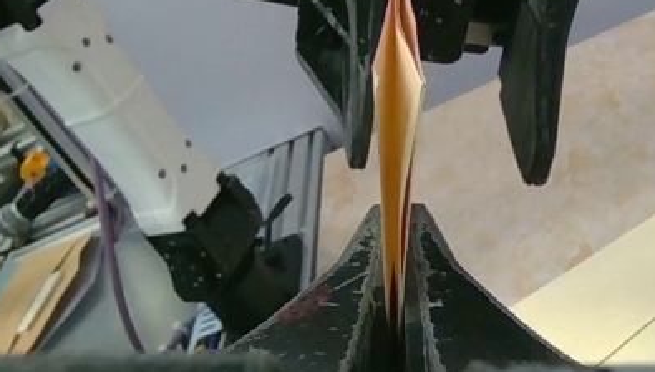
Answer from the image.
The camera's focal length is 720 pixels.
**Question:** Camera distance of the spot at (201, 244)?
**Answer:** 593mm.

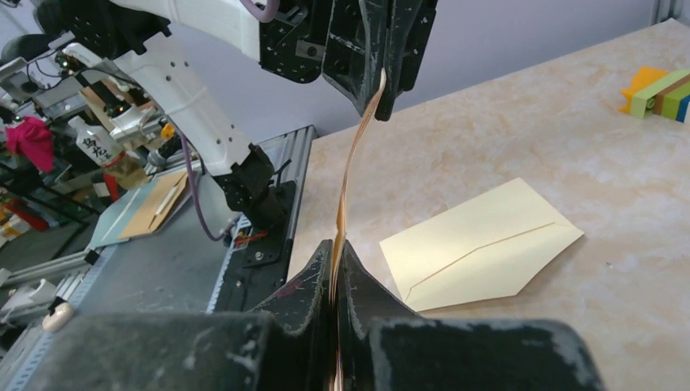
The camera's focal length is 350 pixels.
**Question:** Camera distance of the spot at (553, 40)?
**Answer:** 702mm.

